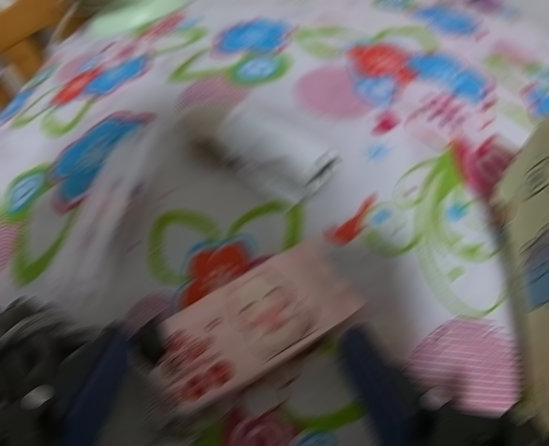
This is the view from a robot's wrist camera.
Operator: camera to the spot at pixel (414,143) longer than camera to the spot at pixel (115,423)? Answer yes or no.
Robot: yes
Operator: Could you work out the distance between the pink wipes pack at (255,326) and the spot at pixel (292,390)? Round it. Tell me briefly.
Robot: 3 cm
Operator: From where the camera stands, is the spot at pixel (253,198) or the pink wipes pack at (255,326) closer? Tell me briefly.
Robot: Should be the pink wipes pack at (255,326).
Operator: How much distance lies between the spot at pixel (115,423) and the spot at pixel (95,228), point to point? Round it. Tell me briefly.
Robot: Roughly 9 cm.
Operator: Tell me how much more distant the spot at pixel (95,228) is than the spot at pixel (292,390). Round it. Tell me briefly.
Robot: Close to 3 cm.
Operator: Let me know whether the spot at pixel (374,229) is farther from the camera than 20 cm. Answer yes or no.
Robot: no
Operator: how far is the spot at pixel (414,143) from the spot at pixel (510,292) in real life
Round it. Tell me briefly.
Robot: My estimate is 10 cm.
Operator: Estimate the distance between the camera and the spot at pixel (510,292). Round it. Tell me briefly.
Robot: 12 cm or so.
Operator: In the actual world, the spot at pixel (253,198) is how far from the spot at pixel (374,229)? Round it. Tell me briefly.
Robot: Around 6 cm, point to point.
